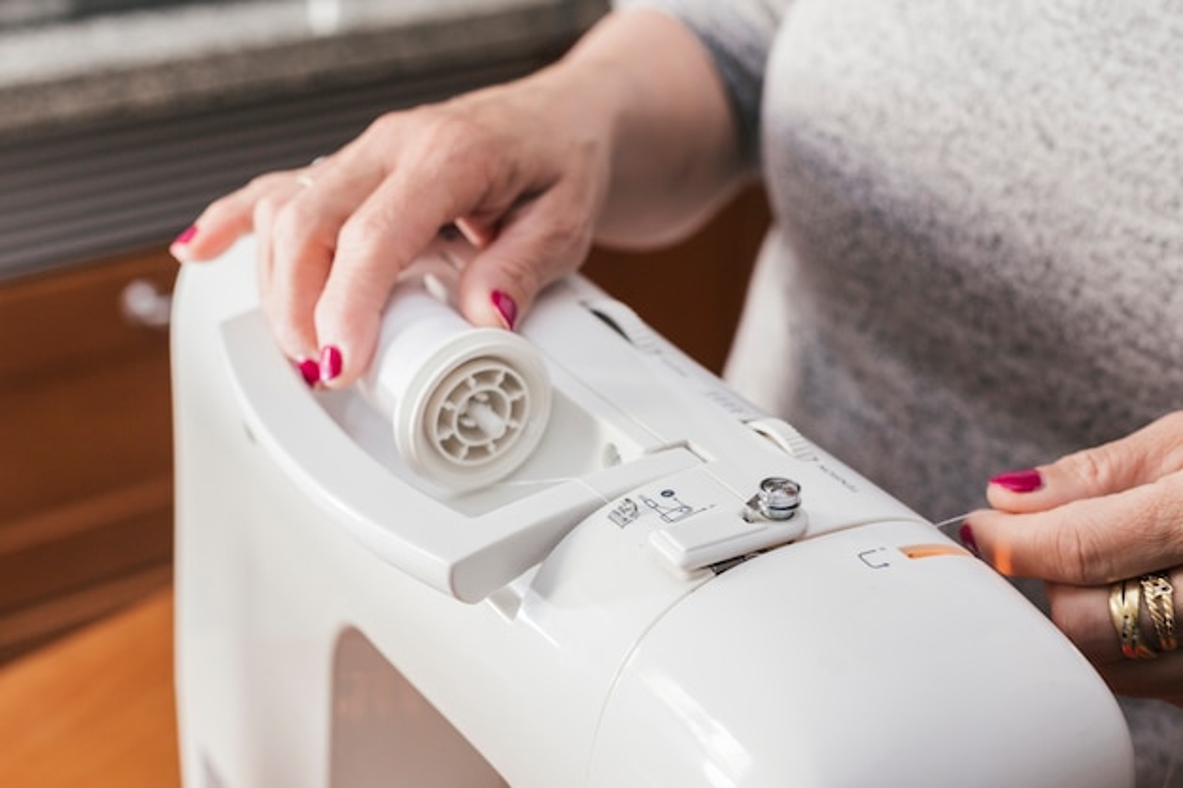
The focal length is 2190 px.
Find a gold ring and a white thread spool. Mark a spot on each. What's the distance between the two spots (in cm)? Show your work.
Gold ring: at (1161, 609), depth ≈ 51.2 cm
White thread spool: at (456, 390), depth ≈ 52.5 cm
Gap across the image ≈ 17.4 cm
Depth gap = 52.5 − 51.2 = 1.3 cm
Distance = √(gap across the image² + depth gap²) = √(17.4² + 1.3²) = 17.4 cm
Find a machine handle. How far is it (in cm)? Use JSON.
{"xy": [399, 496], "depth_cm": 50.4}
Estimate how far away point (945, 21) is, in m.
0.670
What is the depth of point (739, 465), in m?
0.511
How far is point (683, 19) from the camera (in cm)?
75.0
